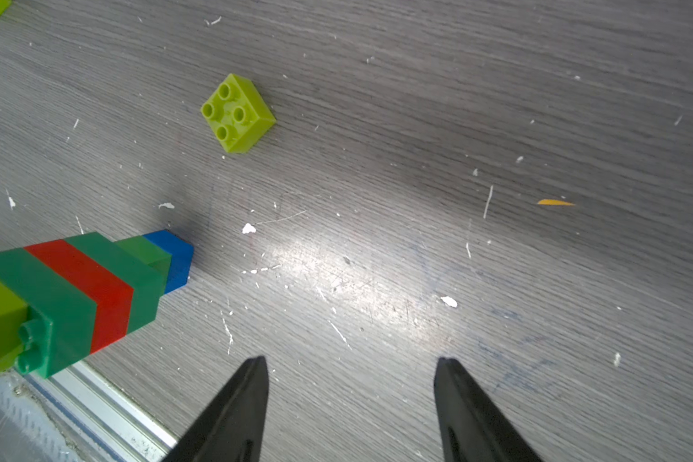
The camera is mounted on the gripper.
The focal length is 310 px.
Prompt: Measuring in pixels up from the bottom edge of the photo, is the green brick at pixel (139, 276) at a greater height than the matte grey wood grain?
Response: No.

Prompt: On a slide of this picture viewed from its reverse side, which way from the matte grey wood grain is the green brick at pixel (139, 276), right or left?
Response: Right.

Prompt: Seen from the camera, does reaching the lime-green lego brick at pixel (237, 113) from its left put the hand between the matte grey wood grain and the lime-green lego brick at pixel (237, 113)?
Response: No.

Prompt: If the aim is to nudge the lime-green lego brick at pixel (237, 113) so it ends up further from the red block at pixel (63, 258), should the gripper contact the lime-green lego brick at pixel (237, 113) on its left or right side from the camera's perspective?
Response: Left.

